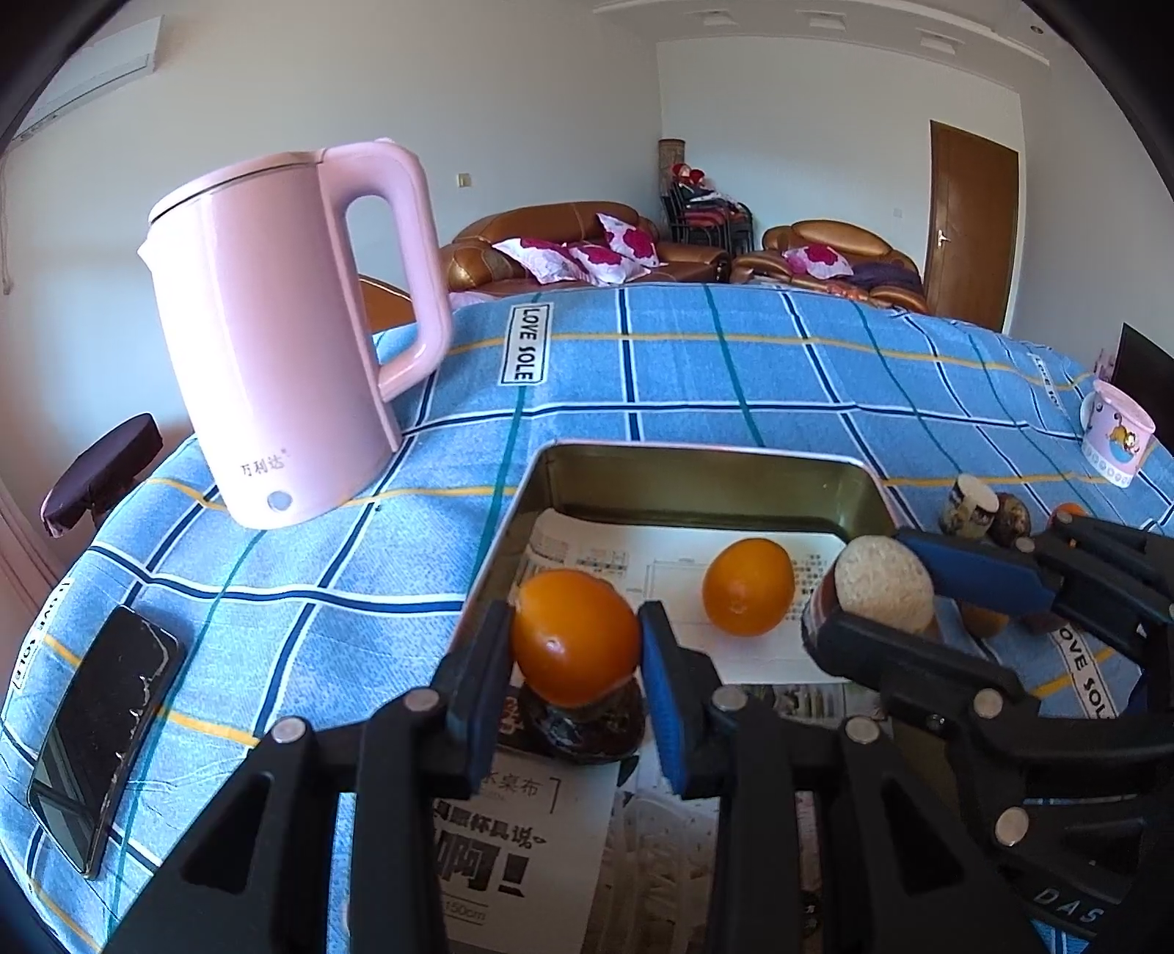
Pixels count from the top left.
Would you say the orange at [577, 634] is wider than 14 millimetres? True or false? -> True
